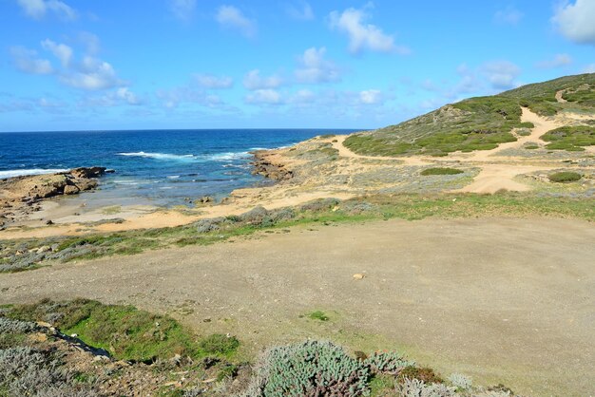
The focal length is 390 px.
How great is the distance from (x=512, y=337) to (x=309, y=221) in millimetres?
16240

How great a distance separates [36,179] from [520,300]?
205 feet

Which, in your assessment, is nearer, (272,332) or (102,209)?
(272,332)

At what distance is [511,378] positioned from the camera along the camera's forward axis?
993cm

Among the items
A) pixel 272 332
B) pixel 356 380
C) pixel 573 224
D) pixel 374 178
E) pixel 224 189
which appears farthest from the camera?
pixel 224 189

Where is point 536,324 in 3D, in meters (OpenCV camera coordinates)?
(7.66, 4.04, 12.55)

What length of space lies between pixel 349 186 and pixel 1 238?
106 feet

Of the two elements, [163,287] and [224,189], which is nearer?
[163,287]

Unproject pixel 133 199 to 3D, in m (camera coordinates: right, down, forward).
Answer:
(-20.61, 0.18, 49.22)

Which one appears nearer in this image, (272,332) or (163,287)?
(272,332)

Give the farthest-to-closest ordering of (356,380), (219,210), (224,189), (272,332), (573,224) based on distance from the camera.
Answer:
1. (224,189)
2. (219,210)
3. (573,224)
4. (272,332)
5. (356,380)

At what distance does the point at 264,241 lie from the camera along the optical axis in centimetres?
2255

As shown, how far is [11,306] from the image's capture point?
15.1m

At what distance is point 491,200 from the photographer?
92.6ft

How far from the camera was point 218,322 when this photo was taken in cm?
1338

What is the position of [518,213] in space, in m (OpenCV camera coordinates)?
(14.30, 0.95, 25.34)

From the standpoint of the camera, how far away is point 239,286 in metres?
16.4

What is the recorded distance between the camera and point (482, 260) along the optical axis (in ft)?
59.1

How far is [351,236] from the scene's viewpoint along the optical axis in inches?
887

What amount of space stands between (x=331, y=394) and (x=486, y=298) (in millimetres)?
8439

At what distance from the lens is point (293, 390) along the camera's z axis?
8.66 m

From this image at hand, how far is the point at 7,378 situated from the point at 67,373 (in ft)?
4.10

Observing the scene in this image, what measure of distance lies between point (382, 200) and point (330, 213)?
193 inches
